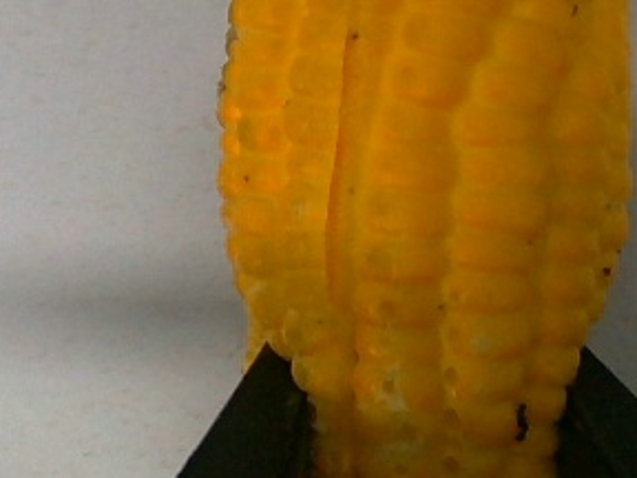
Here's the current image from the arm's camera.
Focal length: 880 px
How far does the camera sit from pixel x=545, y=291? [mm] 81
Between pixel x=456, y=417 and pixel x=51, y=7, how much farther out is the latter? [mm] 53
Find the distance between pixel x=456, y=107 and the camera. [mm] 77
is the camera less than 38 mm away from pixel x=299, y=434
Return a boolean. false
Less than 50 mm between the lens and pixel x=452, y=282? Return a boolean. false
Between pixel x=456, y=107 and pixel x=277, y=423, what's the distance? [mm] 32
